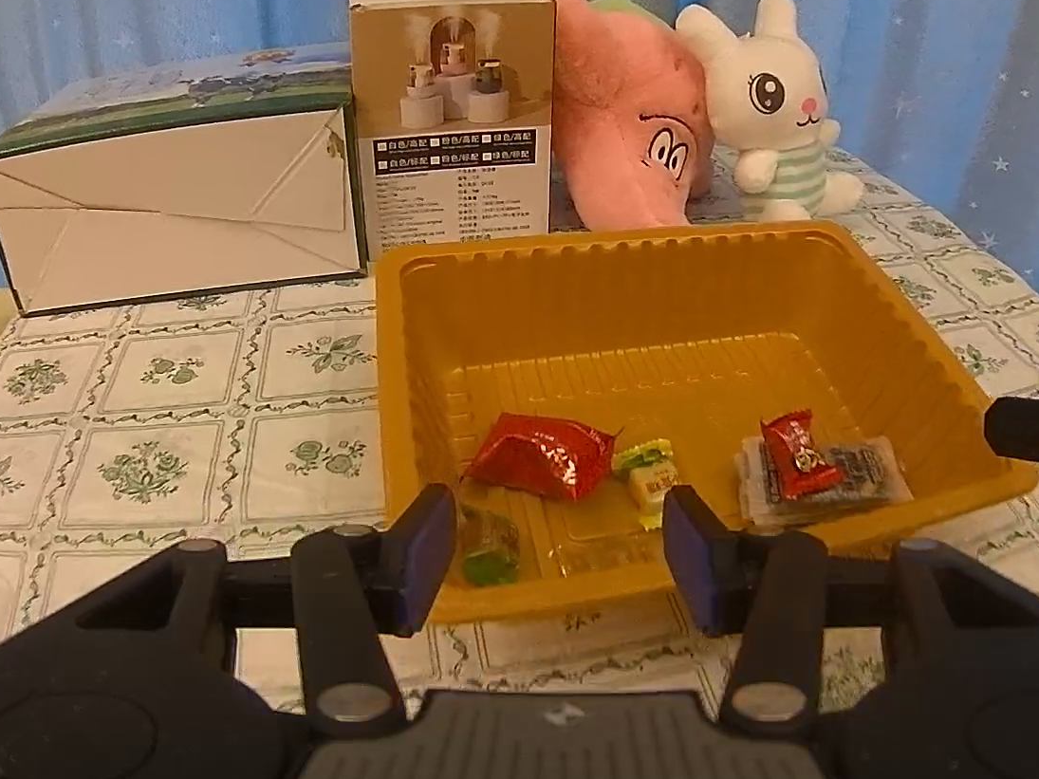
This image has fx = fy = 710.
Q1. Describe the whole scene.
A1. A black gripper is in front of a yellow-orange plastic tray holding some small wrapped packets. The tray sits on a table covered with a floral patterned cloth. Behind it are cardboard boxes, plush toys and a blue curtain with stars.

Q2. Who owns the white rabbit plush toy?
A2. The photo can't show who owns the rabbit toy.

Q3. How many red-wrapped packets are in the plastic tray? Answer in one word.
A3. Two

Q4. Give the true size of the red foil packet at (544, 454) along its longest axis.
A4. 0.060 m

Q5. Any idea how wide the red foil packet at (544, 454) is?
A5. 0.035 m

